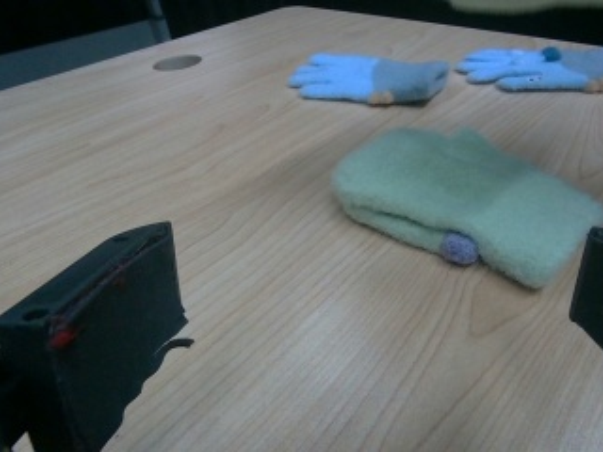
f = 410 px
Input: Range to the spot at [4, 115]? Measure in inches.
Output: 14.3 in
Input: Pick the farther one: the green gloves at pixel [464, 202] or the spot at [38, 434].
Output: the green gloves at pixel [464, 202]
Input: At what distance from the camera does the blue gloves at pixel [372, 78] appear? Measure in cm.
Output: 32.1 cm
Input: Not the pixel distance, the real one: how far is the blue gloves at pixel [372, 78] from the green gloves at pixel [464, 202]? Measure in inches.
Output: 7.2 in
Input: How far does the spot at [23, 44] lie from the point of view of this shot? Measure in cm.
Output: 142.0 cm
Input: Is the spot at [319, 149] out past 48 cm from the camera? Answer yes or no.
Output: no
